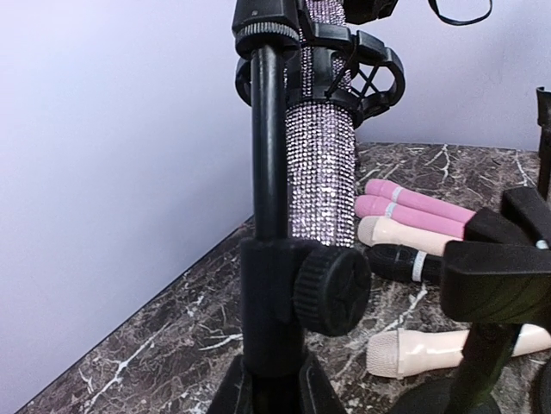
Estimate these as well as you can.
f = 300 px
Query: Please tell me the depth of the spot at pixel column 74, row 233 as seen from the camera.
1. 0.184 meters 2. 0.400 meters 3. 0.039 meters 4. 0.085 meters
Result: 2
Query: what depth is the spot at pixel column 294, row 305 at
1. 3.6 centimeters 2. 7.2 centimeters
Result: 2
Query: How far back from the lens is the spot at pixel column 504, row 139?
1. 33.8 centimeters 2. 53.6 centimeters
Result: 2
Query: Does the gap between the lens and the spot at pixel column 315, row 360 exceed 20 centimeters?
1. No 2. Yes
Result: 1
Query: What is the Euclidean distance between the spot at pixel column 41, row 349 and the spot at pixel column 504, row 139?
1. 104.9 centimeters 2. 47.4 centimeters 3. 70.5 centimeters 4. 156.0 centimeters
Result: 1
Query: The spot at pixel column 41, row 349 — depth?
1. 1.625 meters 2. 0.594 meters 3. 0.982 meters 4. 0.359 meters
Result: 4
